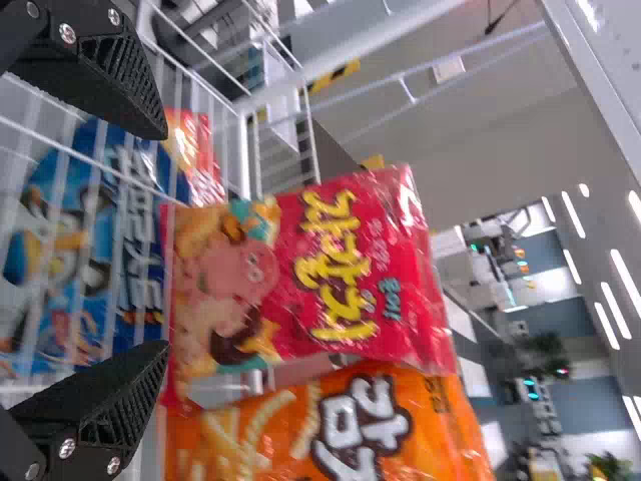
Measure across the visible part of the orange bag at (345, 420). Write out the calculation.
Physical size ~ 21.7 cm
Edge pixels: (167, 420), (475, 420)
Size in pixels = 475 - 167 = 308 px
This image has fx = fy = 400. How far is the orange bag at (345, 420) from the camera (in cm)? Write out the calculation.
Distance from the camera = focal length * physical size / size in pixels = 400 * 21.7 / 308 = 28.2 cm
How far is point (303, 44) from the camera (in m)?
2.130
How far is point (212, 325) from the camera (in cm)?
28.1
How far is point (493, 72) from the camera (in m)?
1.499
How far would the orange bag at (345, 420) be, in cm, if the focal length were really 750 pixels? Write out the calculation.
Distance from the camera = focal length * physical size / size in pixels = 750 * 21.7 / 308 = 52.8 cm
